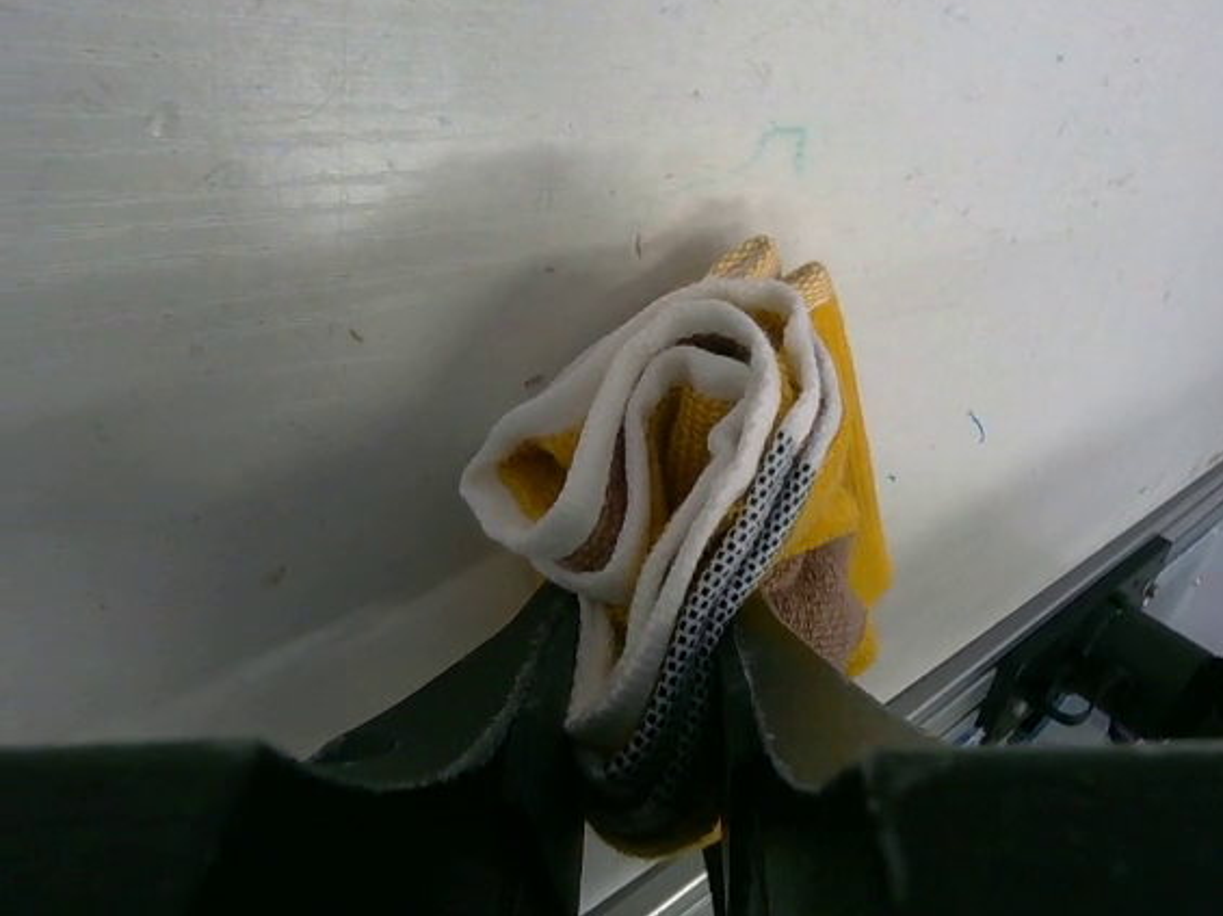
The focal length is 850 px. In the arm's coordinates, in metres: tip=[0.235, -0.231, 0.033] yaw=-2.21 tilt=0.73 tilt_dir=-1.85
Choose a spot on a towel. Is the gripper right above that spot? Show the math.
Towel: pixel (685, 475)
Going straight down, the gripper lands at: (580, 491)
Offset right in the image ≈ -0.004 m
Offset up in the image ≈ 0.029 m
Image right, in the arm's axes = (cos(yaw), sin(yaw)) = (cos(-2.21), sin(-2.21)) = (-0.597, -0.803)
Image up, in the arm's axes = (-sin(yaw), cos(yaw)) = (0.803, -0.597)
Move = offset right × image right + offset up × image up = -0.004 × (-0.597, -0.803) + 0.029 × (0.803, -0.597) = (0.026, -0.014) m
Target = tip + move = (0.235, -0.231) + (0.026, -0.014) = (0.261, -0.245) m
Length of the move = √(0.026² + (-0.014)²) = 0.030 m
Lined up (within 0.02 m)? 0.030 ≥ 0.02, so no
